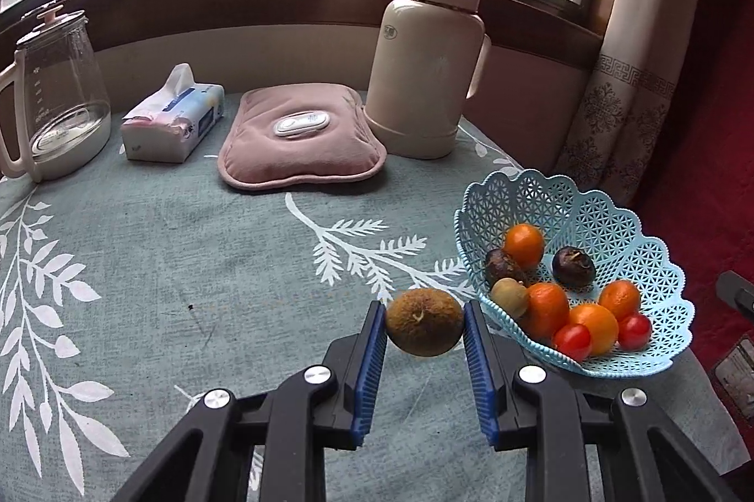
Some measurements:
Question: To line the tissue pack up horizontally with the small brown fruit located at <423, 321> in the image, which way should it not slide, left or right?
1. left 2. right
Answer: 1

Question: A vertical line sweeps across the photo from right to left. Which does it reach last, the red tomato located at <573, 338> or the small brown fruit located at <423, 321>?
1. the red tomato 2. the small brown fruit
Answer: 2

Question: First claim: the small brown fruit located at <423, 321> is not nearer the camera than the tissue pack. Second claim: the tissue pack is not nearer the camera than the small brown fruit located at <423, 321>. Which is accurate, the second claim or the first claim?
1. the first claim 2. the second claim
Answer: 2

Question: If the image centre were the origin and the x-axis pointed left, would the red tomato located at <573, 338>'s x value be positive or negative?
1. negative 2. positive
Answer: 1

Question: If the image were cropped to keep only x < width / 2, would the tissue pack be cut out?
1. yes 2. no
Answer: 2

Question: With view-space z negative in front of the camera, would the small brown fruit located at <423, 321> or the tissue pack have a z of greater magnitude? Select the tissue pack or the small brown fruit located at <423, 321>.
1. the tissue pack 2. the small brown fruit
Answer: 1

